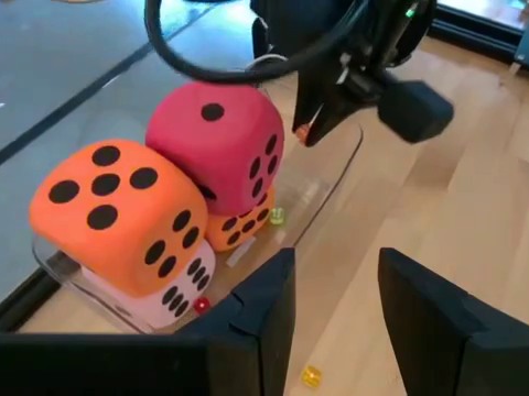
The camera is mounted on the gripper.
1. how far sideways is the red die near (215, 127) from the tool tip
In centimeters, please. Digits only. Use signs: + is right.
-7.0
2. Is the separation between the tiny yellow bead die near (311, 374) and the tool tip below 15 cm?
No.
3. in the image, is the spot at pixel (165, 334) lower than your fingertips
Yes.
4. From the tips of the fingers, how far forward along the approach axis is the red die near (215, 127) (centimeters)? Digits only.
15.3
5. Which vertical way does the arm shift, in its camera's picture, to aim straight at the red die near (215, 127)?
up
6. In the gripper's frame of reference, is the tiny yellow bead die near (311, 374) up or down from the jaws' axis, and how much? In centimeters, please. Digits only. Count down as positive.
19.4
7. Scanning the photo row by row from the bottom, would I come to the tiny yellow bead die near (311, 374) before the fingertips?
Yes.
